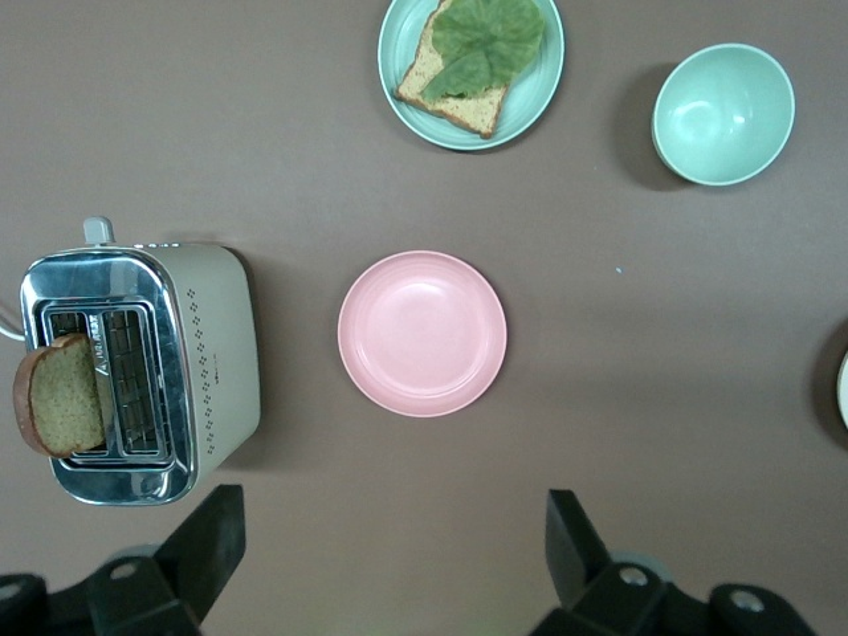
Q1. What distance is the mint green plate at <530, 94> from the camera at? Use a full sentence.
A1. Seen from the camera, the mint green plate at <530, 94> lies at a depth of 21.9 inches.

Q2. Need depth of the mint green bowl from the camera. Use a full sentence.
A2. From the viewpoint of this photo, the mint green bowl is 21.3 inches away.

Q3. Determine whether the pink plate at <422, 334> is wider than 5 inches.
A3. Yes

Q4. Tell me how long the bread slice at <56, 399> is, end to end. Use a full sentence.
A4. Measured end to end, the bread slice at <56, 399> is approximately 4.0 inches.

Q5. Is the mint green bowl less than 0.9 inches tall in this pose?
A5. No

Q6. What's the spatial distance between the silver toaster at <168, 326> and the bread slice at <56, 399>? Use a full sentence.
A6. From the silver toaster at <168, 326> to the bread slice at <56, 399> it is 4.4 inches.

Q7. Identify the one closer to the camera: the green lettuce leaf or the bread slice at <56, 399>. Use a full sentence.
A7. Between the green lettuce leaf and the bread slice at <56, 399>, the one more in the foreground is the bread slice.

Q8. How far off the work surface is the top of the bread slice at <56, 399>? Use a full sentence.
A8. Measured up from the work surface, the highest point of the bread slice at <56, 399> is at 9.3 inches.

